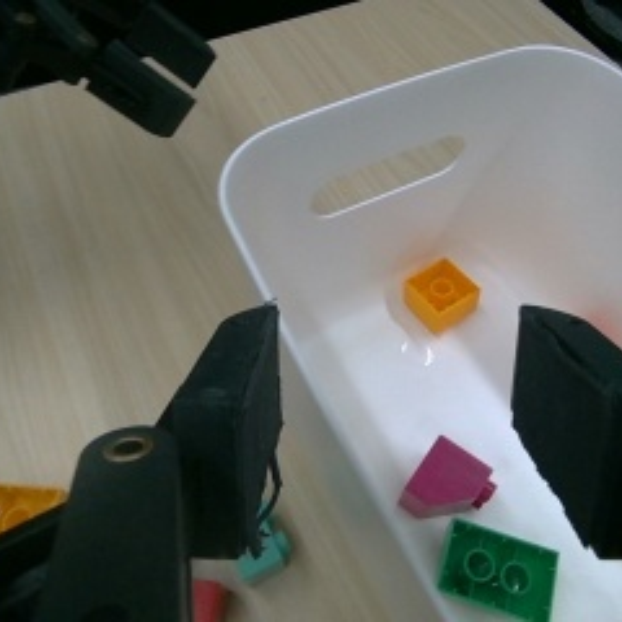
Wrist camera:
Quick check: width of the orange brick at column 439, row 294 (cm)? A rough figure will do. around 4 cm
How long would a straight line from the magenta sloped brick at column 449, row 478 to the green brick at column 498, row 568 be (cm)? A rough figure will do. around 4 cm
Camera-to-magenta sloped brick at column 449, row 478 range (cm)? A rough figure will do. around 25 cm
